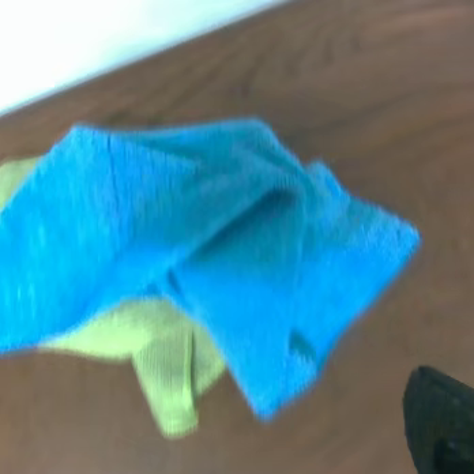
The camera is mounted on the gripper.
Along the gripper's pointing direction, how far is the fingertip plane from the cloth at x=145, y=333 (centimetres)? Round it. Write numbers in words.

Twelve centimetres.

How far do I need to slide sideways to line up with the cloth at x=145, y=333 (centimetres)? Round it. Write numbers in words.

Left: two centimetres.

